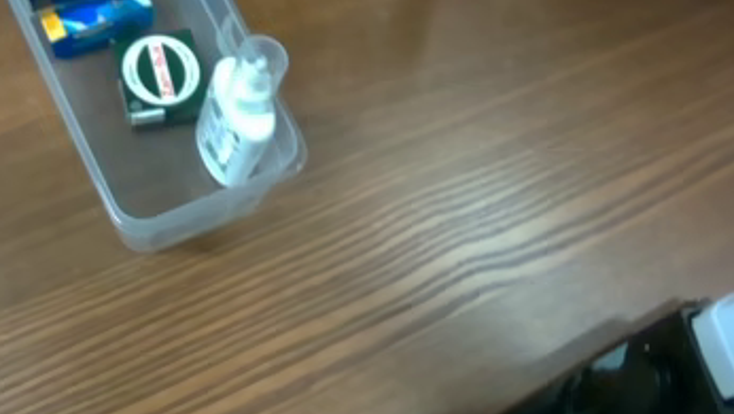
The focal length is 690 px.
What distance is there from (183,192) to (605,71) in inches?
15.87

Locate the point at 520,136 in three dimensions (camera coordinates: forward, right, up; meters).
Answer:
(0.618, 0.129, 0.059)

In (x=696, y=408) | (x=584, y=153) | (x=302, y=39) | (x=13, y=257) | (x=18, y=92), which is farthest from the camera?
(x=584, y=153)

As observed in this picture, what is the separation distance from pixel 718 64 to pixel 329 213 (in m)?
0.425

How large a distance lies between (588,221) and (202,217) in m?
0.326

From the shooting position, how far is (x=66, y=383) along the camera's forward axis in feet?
1.448

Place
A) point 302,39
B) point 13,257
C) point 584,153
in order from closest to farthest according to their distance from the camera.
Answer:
1. point 13,257
2. point 302,39
3. point 584,153

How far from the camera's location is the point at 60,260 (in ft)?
1.531

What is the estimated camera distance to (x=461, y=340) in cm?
54.1

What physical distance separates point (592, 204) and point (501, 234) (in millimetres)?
94

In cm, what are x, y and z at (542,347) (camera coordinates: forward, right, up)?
(56.1, 13.7, -11.2)

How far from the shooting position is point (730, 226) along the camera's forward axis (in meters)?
0.656

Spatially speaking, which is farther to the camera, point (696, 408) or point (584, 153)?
point (584, 153)

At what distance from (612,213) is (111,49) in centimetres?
43.8

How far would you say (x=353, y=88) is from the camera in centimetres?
58.4

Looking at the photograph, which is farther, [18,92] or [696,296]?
[696,296]

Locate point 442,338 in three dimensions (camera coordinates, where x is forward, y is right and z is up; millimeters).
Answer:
(536, 57, -102)

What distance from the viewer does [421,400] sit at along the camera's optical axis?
515 millimetres

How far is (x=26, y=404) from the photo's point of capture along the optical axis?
1.408ft

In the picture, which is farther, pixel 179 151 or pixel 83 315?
pixel 179 151

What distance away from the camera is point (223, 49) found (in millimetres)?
511

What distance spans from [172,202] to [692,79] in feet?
1.644

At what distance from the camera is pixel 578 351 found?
1.869 feet
